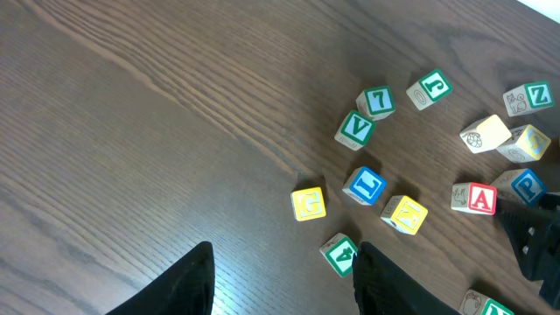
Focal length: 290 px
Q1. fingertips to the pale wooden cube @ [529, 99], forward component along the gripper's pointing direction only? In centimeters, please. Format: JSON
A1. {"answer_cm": 24.2}

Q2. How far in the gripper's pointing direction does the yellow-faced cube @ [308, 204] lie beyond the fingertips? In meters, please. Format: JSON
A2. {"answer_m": 0.168}

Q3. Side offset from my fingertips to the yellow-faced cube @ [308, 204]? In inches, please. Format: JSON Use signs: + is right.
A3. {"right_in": 1.1}

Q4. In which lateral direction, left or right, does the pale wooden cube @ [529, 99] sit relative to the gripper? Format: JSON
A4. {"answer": "right"}

